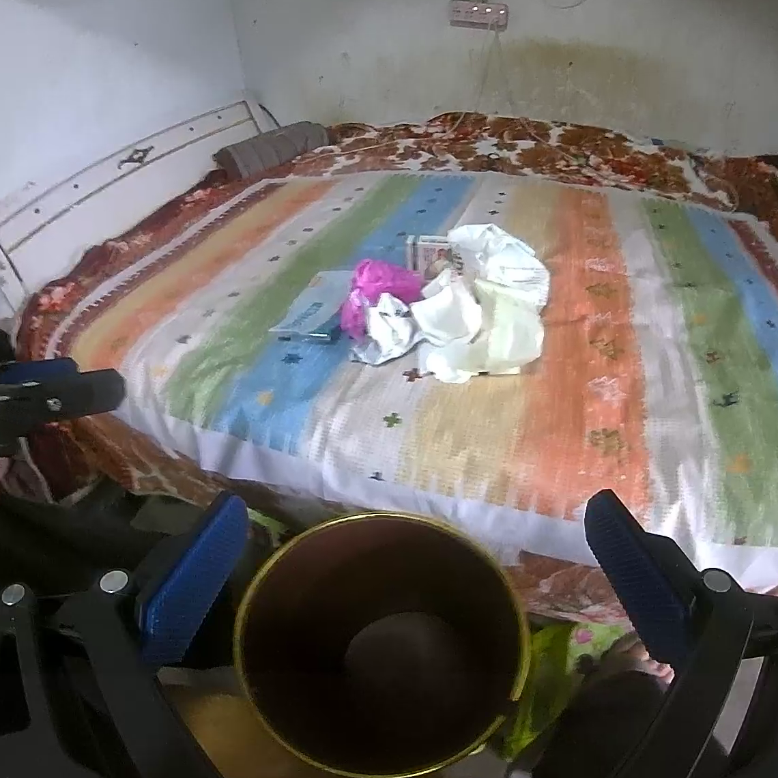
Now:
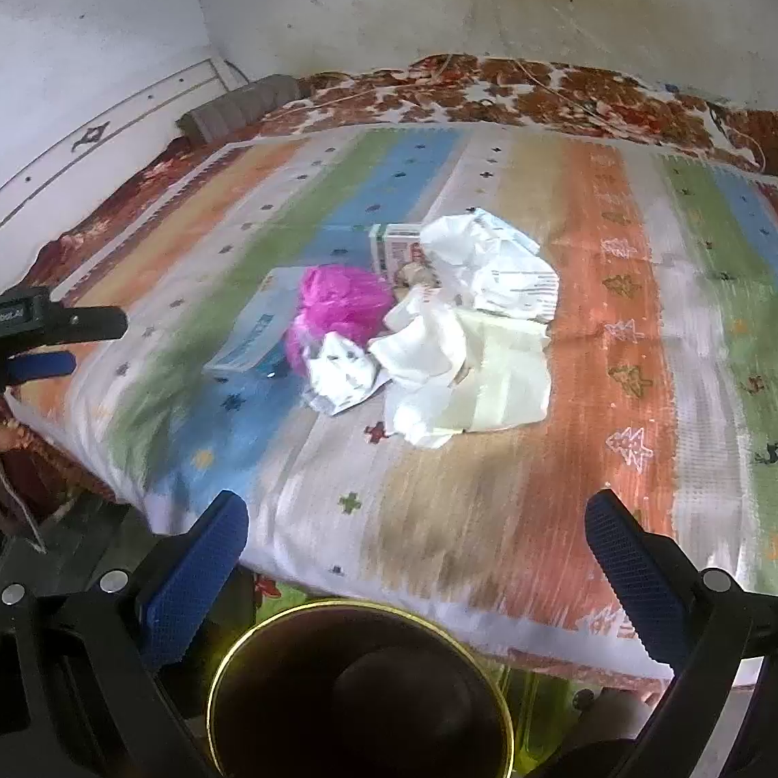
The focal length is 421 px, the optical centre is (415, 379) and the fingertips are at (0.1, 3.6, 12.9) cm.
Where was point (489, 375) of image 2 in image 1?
[498, 324]
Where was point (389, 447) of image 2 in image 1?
[422, 383]
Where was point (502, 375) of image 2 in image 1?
[508, 324]
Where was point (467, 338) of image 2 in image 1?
[482, 304]
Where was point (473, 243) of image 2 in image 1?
[487, 241]
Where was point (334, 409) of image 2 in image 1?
[378, 360]
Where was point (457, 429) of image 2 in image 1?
[474, 371]
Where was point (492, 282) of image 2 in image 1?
[499, 274]
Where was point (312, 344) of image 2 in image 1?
[370, 302]
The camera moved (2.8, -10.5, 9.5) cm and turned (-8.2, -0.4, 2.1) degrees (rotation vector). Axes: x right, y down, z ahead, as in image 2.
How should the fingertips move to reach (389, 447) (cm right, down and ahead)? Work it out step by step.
Match in image 1: (422, 383)
Lens distortion: small
Without the rotation = (422, 383) rotated by (8.2, 0.4, -2.1) degrees = (424, 322)
Parallax in y = 322 - 447 = -125 px
Pixels from centre = 322 - 379 = -57 px
Depth = (focal length × move down - pixels from centre × move ahead) / parallax = (421 × (-10.5) - (-57) × 9.5) / (-125) = (-4420.5 - (-541.5)) / (-125) = -3879 / (-125) = 31.0 cm
Right of the camera = (x - centre x) × depth / focal length = (389 - 415) × 31.0 / 421 = -1.9 cm
Down from the camera = (y - centre y) × depth / focal length = (447 - 379) × 31.0 / 421 = 5.0 cm
From the fingertips = (right, down, depth) - fingertips = (-1.9, 5.0, 31.0) - (0.1, 3.6, 12.9) = (-2.0, 1.4, 18.1) cm
If I closed now, would that point be between the fingertips? no
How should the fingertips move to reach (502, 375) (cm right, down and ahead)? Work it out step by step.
Match in image 1: (508, 324)
Lens distortion: small
Without the rotation = (508, 324) rotated by (8.2, 0.4, -2.1) degrees = (511, 257)
Parallax in y = 257 - 375 = -118 px
Pixels from centre = 257 - 379 = -122 px
Depth = (focal length × move down - pixels from centre × move ahead) / parallax = (421 × (-10.5) - (-122) × 9.5) / (-118) = (-4420.5 - (-1159)) / (-118) = -3261.5 / (-118) = 27.6 cm
Right of the camera = (x - centre x) × depth / focal length = (502 - 415) × 27.6 / 421 = 5.7 cm
Down from the camera = (y - centre y) × depth / focal length = (375 - 379) × 27.6 / 421 = -0.3 cm
From the fingertips = (right, down, depth) - fingertips = (5.7, -0.3, 27.6) - (0.1, 3.6, 12.9) = (5.6, -3.9, 14.7) cm
If I closed now, would that point be between the fingertips? no
